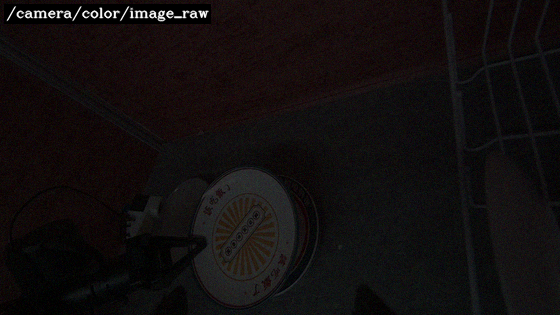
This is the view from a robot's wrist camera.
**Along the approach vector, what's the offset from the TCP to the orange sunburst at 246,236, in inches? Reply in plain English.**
In the pointing direction, the distance still to close between the jaws and the orange sunburst at 246,236 is 7.9 inches.

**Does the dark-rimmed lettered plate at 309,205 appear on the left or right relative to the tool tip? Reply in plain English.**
The side of the gripper that the dark-rimmed lettered plate at 309,205 is on is the right.

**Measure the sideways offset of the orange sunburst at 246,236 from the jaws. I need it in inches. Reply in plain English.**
Compared with the fingertips, the orange sunburst at 246,236 sits off to the side by 1.2 inches left.

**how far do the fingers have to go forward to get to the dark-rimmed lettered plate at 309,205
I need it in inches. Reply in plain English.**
Only counting the approach direction, the dark-rimmed lettered plate at 309,205 is forward of the fingertip plane by 9.4 inches.

